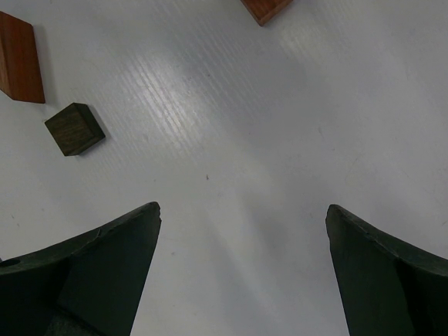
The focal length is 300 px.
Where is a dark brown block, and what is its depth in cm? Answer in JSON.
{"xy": [74, 128], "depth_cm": 22.1}
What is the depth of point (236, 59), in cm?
21.7
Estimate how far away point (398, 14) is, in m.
0.203
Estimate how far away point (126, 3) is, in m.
0.219
